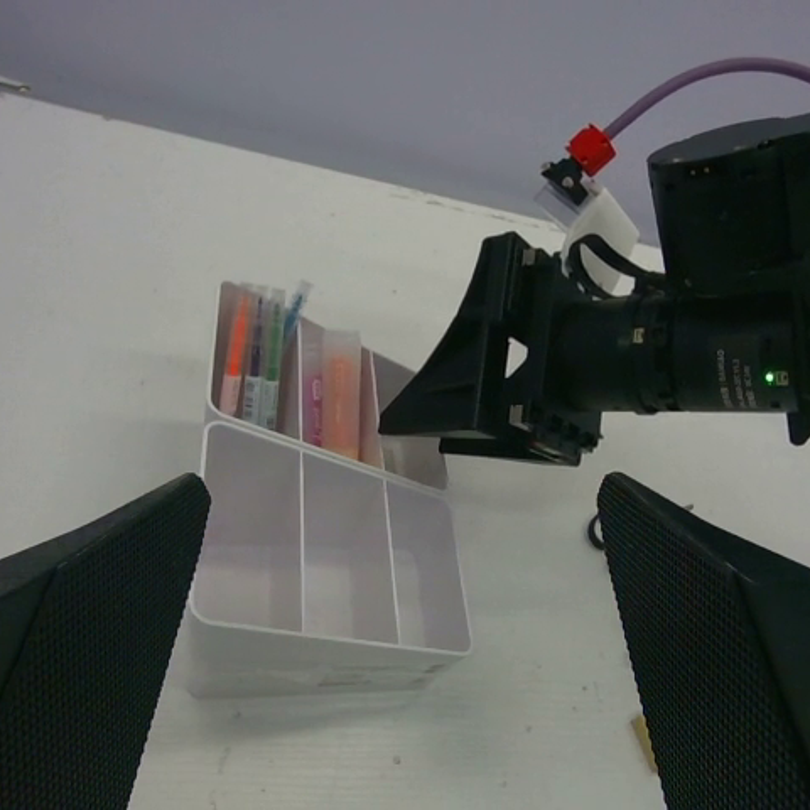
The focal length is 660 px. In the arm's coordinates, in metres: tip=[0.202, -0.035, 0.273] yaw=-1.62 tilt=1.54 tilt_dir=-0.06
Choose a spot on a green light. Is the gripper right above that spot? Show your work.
Green light: at (770, 380)
Going straight down, the gripper lands at: (262, 768)
Offset right in the image ≈ 0.159 m
Offset up in the image ≈ 0.100 m
Image right, in the arm's axes = (cos(yaw), sin(yaw)) = (cos(-1.62), sin(-1.62)) = (-0.049, -0.999)
Image up, in the arm's axes = (-sin(yaw), cos(yaw)) = (0.999, -0.049)
Move = offset right * image right + offset up * image up = 0.159 * (-0.049, -0.999) + 0.100 * (0.999, -0.049) = (0.092, -0.164) m
New position = tip + move = (0.202, -0.035) + (0.092, -0.164) = (0.294, -0.199) m
Distance to move = sqrt(0.092^2 + (-0.164)^2) = 0.188 m
Lined up (within 0.02 m)? 0.188 >= 0.02, so no
